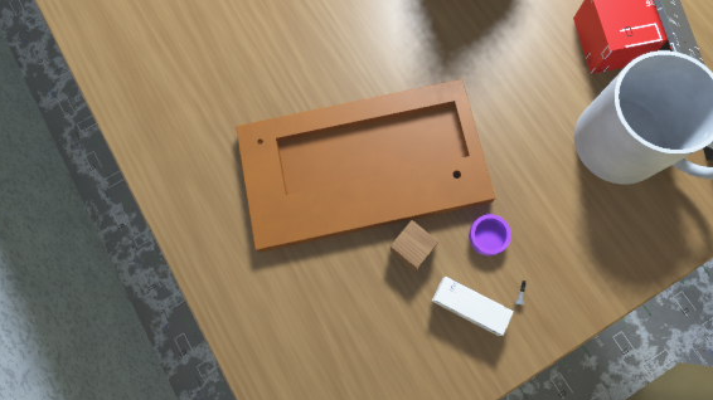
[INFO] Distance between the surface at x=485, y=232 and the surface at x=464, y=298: 6.5 cm
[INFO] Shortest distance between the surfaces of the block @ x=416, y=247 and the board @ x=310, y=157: 0.4 cm
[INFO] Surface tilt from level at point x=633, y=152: 90 degrees
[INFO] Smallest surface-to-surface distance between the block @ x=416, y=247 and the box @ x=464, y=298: 2.1 cm
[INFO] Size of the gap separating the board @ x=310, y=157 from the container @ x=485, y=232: 1.1 cm
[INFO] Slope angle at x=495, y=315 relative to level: 0 degrees
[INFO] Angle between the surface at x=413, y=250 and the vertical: 90 degrees
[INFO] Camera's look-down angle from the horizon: 78 degrees
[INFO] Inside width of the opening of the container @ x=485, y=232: 2.7 cm
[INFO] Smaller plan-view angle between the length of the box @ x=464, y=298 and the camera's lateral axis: 28 degrees
